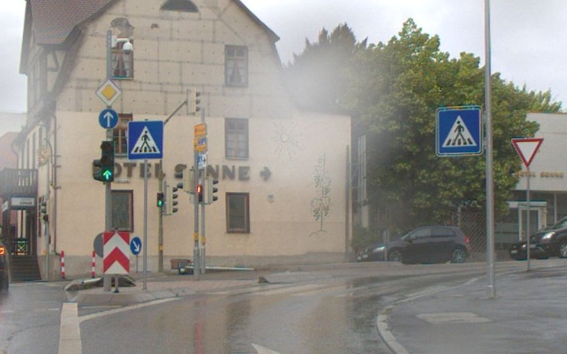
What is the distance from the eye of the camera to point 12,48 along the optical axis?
22.8m

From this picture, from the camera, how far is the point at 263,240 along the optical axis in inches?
1900

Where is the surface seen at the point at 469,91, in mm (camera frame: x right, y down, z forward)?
(8436, -3708, 51700)

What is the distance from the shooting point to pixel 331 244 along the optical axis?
4933 cm

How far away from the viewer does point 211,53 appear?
4828 cm

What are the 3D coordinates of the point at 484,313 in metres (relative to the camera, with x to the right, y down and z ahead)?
(2.86, 1.85, 16.19)

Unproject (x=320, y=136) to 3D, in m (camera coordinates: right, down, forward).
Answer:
(1.61, -1.68, 49.58)

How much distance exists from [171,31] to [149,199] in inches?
270

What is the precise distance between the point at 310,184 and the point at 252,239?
3521 millimetres

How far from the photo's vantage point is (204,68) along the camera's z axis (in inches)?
1895

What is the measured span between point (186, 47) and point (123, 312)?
3104 cm

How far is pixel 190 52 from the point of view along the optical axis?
157 feet

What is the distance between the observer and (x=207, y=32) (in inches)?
1900

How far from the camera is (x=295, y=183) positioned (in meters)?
49.0

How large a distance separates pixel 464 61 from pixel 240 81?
1057cm

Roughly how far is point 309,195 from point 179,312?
28.1 m

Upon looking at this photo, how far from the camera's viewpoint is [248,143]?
159 ft
